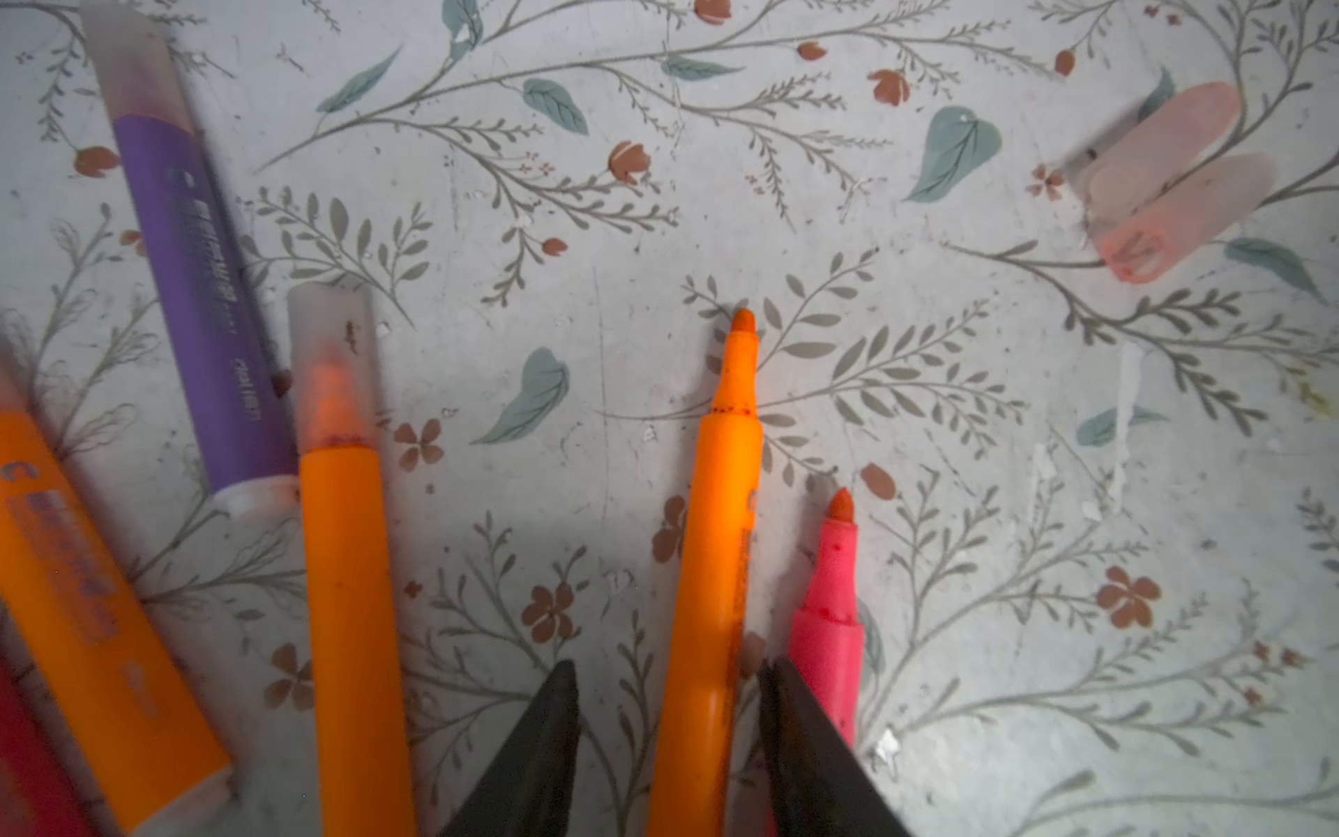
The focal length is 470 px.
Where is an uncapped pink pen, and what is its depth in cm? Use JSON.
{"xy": [830, 602], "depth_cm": 9.9}
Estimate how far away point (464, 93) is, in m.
0.131
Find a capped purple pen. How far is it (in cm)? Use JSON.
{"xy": [203, 290], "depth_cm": 10.8}
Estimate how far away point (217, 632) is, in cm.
10.7
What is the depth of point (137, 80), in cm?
12.0
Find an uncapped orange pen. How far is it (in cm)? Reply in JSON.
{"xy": [717, 543], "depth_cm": 9.8}
